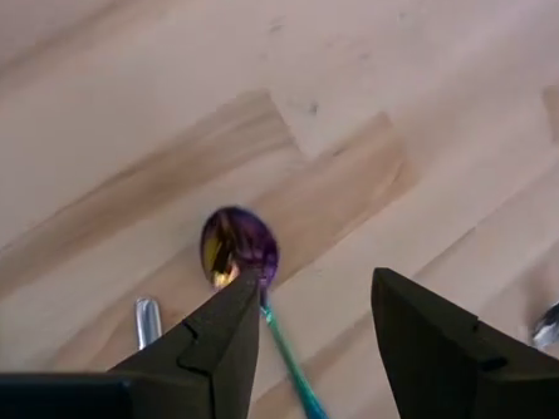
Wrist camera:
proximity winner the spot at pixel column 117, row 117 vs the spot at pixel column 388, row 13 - The spot at pixel column 117, row 117
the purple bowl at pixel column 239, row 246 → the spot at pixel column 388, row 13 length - 13 centimetres
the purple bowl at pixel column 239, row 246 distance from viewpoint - 17 centimetres
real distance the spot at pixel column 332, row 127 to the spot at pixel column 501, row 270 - 14 centimetres
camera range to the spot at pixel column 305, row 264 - 20 centimetres
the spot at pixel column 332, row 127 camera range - 19 centimetres
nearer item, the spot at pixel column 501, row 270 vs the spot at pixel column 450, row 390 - The spot at pixel column 450, row 390
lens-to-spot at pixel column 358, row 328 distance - 21 centimetres
